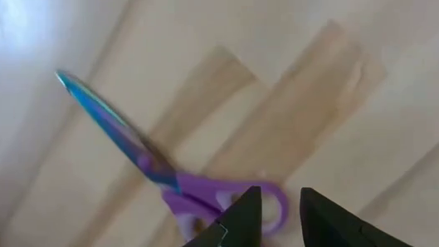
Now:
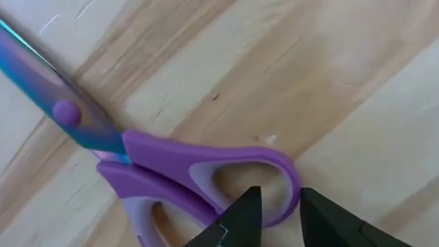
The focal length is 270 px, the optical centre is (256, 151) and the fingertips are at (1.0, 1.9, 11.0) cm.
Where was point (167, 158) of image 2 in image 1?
[202, 188]
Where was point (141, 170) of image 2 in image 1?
[188, 197]
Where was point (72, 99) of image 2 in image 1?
[148, 154]
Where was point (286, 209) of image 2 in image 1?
[278, 221]
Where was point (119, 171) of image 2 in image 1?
[173, 198]
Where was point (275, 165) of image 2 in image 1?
[269, 191]
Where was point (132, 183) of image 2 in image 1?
[182, 205]
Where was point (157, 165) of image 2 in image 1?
[197, 193]
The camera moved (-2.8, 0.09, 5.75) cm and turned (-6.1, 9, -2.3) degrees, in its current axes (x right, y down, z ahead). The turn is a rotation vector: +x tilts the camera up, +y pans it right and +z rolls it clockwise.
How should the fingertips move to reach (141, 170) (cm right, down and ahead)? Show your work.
Match in image 1: (188, 197)
Lens distortion: small
With the camera's turn undone = (188, 197) rotated by (6.1, -9, 2.3) degrees = (140, 166)
Parallax in y = 166 - 170 = -4 px, too small to triangulate
Depth by eye: about 11.8 cm
Right of the camera = (x - centre x) * depth / focal length = (141 - 256) * 11.8 / 270 = -5.0 cm
Down from the camera = (y - centre y) * depth / focal length = (170 - 151) * 11.8 / 270 = 0.8 cm
Offset = (right, down, depth) - fingertips = (-5.0, 0.8, 11.8) - (1.0, 1.9, 11.0) = (-6.0, -1.1, 0.8) cm
Would closing now pinch that exact spot? no
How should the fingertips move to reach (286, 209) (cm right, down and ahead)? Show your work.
Match in image 1: (278, 221)
Lens distortion: small
With the camera's turn undone = (278, 221) rotated by (6.1, -9, 2.3) degrees = (233, 191)
Parallax in x = 233 - 286 = -53 px
Pixels from centre = 233 - 256 = -23 px
Depth = (focal length * move right - pixels from centre * move ahead) / parallax = (270 * (-2.8) - (-23) * 5.75) / (-53) = (-756 - (-132.25)) / (-53) = -623.75 / (-53) = 11.8 cm
Right of the camera = (x - centre x) * depth / focal length = (286 - 256) * 11.8 / 270 = 1.3 cm
Down from the camera = (y - centre y) * depth / focal length = (209 - 151) * 11.8 / 270 = 2.5 cm
Offset = (right, down, depth) - fingertips = (1.3, 2.5, 11.8) - (1.0, 1.9, 11.0) = (0.3, 0.6, 0.8) cm
Would closing now pinch that exact spot? maybe
